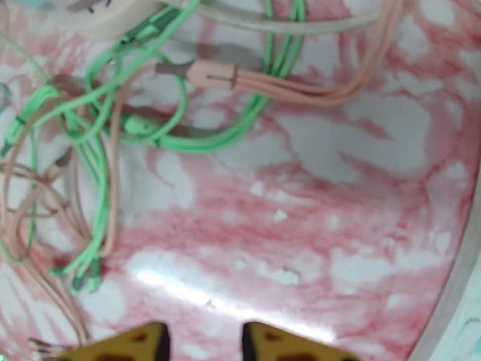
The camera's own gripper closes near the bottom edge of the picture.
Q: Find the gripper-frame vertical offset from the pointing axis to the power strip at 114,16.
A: 102 mm up
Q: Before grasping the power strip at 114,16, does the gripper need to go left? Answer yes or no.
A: yes
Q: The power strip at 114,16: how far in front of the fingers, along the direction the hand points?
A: 116 mm
